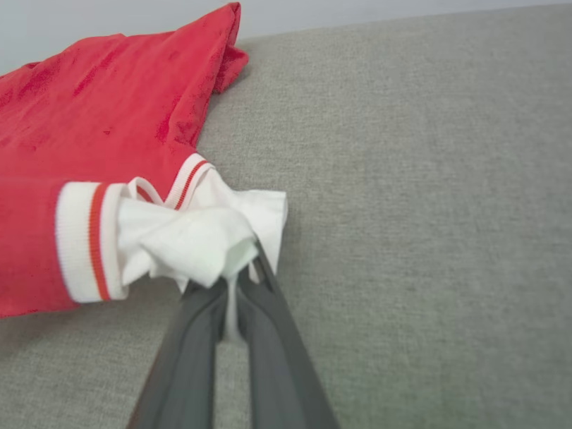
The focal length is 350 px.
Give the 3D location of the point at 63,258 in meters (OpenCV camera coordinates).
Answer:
(-0.068, 0.013, 0.095)

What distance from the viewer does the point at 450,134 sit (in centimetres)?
19.9

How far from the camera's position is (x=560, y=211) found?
0.544 feet

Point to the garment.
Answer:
(12, 180)

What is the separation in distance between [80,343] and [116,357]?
1.9cm

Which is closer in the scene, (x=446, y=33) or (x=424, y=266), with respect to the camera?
(x=424, y=266)

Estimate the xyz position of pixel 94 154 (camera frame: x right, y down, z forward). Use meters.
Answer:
(-0.121, -0.039, 0.203)

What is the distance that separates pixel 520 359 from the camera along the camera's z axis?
0.129 meters

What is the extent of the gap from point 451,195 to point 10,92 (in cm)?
35.2

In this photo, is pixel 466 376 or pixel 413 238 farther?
pixel 413 238

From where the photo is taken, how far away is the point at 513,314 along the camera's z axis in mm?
139

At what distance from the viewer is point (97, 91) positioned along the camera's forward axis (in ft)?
0.839

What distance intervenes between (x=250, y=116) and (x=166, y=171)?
0.223 feet

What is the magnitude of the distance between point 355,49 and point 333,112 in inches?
3.26

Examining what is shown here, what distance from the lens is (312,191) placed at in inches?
7.00

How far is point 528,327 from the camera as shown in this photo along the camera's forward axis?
13.6 centimetres

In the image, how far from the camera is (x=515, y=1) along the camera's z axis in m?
0.435

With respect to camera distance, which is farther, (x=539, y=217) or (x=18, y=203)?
(x=539, y=217)
